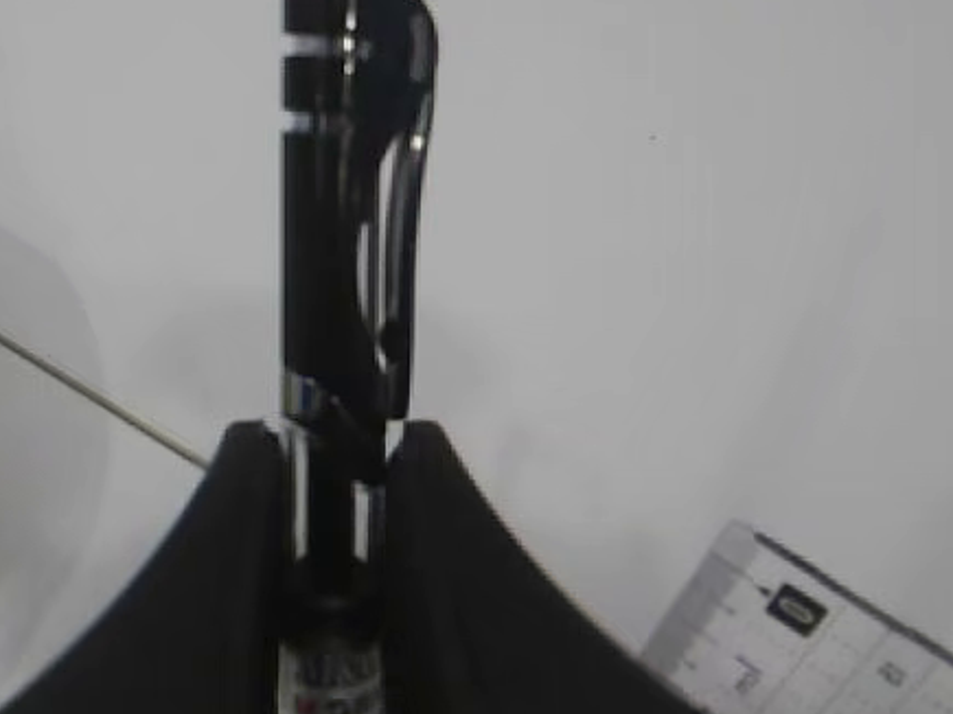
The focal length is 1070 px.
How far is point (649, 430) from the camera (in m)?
0.310
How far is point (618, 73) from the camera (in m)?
0.419
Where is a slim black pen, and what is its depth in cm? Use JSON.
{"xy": [360, 62], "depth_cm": 10.4}
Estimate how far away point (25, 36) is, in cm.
41.2
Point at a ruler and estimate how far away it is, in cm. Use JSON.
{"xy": [774, 647], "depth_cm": 12.3}
